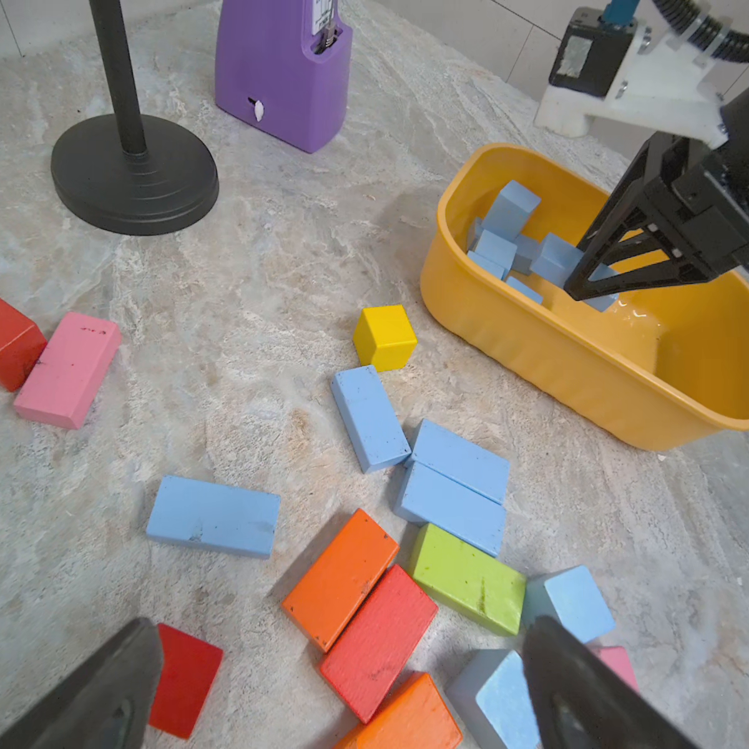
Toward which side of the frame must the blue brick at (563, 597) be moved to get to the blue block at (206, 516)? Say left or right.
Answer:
Left
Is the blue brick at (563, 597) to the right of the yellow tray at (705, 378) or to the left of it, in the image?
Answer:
Left
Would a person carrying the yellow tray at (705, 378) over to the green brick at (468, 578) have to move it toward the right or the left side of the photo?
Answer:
Left
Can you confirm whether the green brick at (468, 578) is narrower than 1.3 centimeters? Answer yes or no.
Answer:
No
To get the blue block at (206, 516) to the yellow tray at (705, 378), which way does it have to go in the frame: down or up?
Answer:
Up
